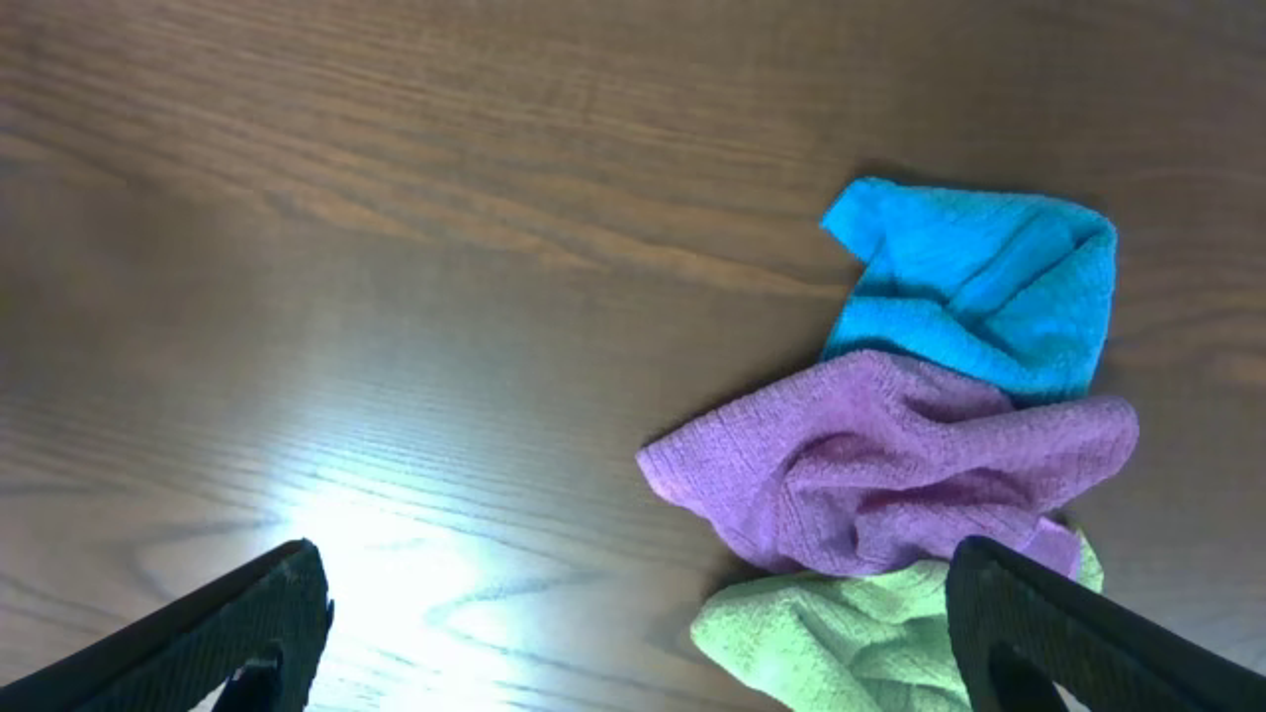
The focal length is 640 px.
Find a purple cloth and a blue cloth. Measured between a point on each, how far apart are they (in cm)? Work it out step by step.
Purple cloth: pixel (877, 457), depth ≈ 34.1 cm
Blue cloth: pixel (982, 293), depth ≈ 36.3 cm
Gap in the image plane ≈ 11.3 cm
Depth gap = 36.3 - 34.1 = 2.2 cm
Straight-line distance = √(gap in the image plane² + depth gap²) = √(11.3² + 2.2²) = 11.5 cm
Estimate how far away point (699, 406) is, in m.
0.39
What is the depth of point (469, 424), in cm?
38.6
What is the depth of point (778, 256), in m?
0.38
